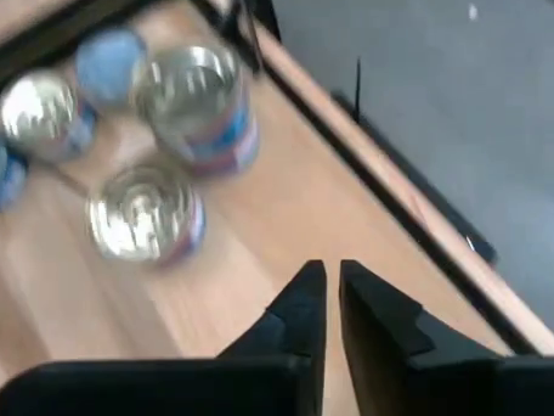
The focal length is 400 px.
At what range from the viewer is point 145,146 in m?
0.434

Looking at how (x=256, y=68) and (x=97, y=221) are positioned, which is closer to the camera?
(x=97, y=221)

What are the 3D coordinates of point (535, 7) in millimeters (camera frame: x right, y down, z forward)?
(938, -727, 1371)

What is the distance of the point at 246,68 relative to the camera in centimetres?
44.2

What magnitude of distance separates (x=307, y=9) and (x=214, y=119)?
1.452 meters

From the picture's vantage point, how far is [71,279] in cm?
39.3

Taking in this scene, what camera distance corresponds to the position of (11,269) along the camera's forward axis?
1.335 feet

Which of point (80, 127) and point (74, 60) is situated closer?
point (80, 127)

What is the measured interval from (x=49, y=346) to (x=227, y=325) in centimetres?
18.8

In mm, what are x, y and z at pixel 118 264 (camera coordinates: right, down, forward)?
(-154, 55, 390)

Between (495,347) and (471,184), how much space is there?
3.388ft

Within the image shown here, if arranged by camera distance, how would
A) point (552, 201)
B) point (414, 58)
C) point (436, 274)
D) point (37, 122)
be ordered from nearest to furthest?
point (436, 274), point (37, 122), point (552, 201), point (414, 58)

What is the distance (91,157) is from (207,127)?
0.219 m

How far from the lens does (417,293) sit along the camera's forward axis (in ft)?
0.954

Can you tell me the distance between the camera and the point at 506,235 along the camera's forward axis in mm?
1123

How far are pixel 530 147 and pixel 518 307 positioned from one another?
3.667 ft

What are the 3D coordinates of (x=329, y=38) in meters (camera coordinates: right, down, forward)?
(0.199, -0.635, 1.465)

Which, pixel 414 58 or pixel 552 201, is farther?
pixel 414 58

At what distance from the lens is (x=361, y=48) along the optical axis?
1.427m

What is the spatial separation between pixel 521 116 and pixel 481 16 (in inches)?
17.12

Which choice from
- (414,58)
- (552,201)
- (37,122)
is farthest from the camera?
(414,58)

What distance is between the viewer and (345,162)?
0.347 m

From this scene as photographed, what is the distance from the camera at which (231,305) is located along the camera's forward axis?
1.030ft
